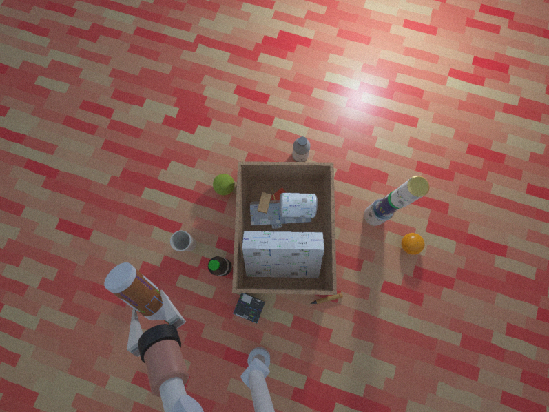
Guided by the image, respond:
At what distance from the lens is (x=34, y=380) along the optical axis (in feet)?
3.473

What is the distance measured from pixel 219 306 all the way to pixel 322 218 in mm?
461

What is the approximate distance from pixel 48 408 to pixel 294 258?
36.27 inches

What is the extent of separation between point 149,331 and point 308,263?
50.8cm

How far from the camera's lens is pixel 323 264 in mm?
1117

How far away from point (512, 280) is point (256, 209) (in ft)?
2.914

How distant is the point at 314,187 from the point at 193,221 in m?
0.450

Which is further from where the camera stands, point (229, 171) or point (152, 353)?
point (229, 171)

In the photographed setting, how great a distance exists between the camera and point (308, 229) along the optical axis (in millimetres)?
1145

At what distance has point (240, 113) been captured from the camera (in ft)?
4.099

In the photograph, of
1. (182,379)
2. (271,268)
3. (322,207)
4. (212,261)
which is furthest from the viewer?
(322,207)

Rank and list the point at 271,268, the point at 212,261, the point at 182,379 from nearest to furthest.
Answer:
the point at 182,379 → the point at 212,261 → the point at 271,268

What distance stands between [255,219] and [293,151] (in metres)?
0.276

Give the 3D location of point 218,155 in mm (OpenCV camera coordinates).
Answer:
(-210, -188, 1214)

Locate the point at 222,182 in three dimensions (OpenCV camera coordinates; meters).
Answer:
(-0.179, -0.079, 1.117)

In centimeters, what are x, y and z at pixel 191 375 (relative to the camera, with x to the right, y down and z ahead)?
(-26.8, 54.7, 105.2)

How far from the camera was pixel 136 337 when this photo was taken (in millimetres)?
686

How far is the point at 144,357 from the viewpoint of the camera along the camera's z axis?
0.640 m

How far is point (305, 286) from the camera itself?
1103 mm

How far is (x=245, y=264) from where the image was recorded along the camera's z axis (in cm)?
102.5

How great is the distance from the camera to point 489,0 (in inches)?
52.61

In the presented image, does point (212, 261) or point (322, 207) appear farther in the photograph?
point (322, 207)

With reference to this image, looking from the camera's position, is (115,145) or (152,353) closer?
(152,353)
